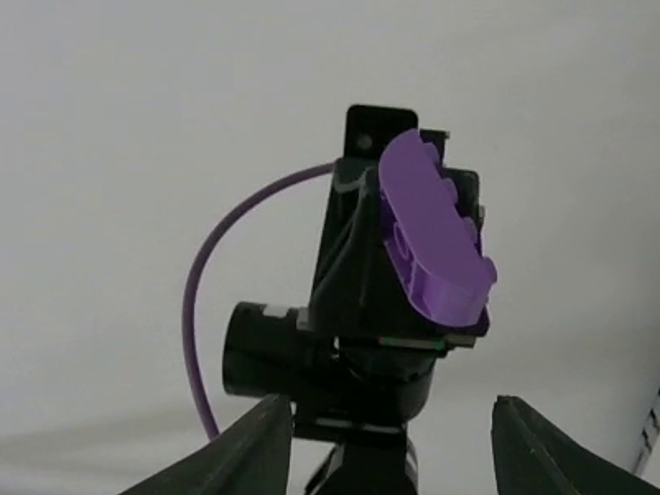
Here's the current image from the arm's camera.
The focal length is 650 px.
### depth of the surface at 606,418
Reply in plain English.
The camera is separated from the surface at 606,418 by 0.69 meters.

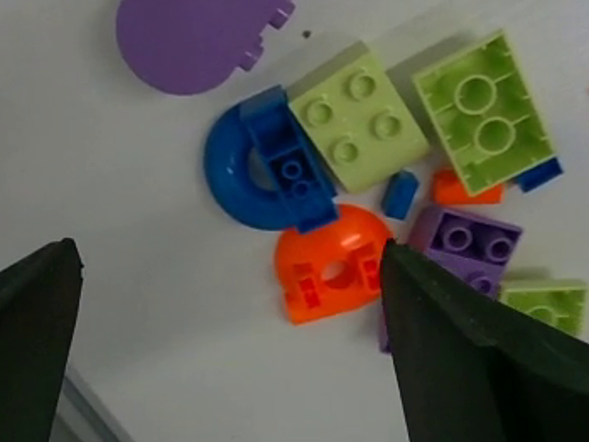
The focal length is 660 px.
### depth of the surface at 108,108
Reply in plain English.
The camera is separated from the surface at 108,108 by 0.23 meters.

